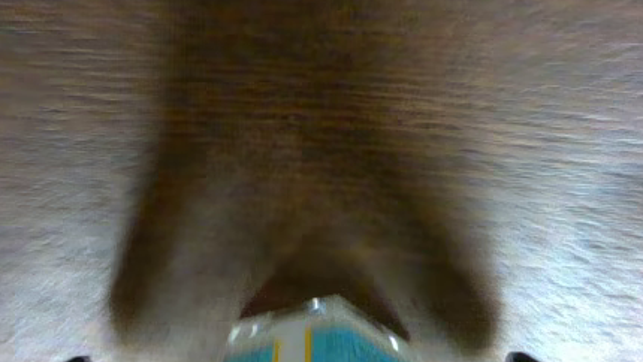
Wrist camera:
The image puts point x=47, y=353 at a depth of 10.7cm.
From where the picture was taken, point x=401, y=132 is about 8.4cm away.
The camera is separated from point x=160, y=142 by 8.4cm.
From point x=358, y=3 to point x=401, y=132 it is 2.2cm.
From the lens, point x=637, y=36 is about 7.8cm away.
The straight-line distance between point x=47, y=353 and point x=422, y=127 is 9.7cm.
